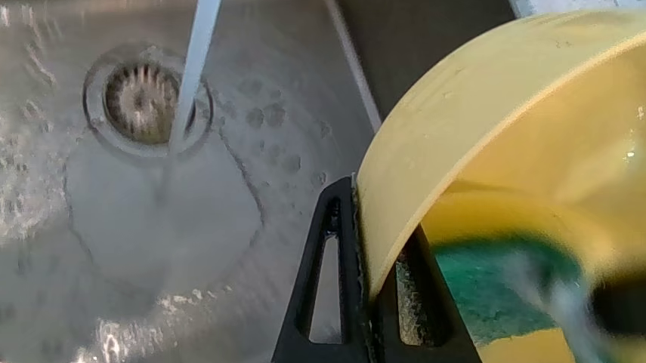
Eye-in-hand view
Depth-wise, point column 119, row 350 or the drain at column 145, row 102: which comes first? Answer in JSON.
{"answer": "point column 119, row 350"}
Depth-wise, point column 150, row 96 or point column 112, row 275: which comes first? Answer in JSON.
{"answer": "point column 112, row 275"}
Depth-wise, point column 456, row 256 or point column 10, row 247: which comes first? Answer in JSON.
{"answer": "point column 456, row 256"}
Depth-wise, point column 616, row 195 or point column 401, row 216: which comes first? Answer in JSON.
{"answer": "point column 401, row 216"}
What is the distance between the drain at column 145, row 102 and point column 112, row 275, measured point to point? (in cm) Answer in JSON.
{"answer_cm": 17}
